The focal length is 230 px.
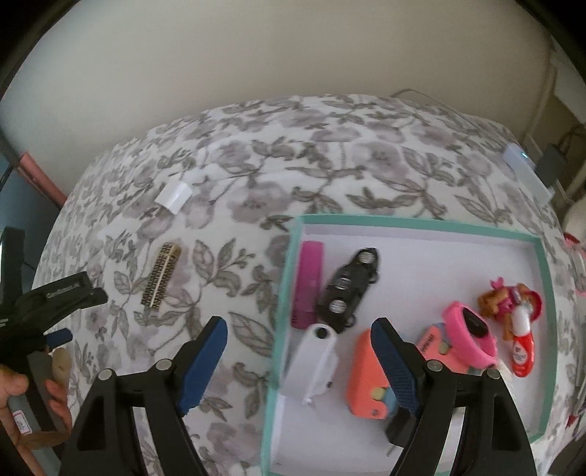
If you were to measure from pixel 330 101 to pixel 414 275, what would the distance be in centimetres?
34.1

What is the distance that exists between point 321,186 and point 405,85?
0.338 metres

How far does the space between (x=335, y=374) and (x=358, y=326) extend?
0.046m

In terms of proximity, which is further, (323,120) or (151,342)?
(323,120)

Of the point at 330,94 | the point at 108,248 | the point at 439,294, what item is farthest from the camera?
the point at 330,94

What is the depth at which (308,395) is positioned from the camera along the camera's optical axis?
0.417ft

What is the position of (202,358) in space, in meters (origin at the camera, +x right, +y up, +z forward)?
(-0.039, -0.041, 0.080)

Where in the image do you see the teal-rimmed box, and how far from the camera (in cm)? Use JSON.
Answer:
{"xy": [284, 292], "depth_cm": 17.6}

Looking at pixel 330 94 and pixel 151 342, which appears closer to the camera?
pixel 151 342

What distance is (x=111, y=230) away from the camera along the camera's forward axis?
0.288 m

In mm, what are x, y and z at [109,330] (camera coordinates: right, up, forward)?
(-257, -99, 218)

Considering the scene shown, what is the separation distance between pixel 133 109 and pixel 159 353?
654mm

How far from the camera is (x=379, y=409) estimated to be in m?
0.130

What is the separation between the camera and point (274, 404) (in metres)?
0.146

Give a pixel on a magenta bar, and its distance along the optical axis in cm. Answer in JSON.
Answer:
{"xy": [310, 281], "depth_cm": 19.6}

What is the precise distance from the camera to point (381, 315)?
0.181 m

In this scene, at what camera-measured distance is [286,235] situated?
23.3cm

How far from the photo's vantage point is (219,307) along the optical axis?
21.1 cm

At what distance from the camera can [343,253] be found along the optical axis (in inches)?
8.29
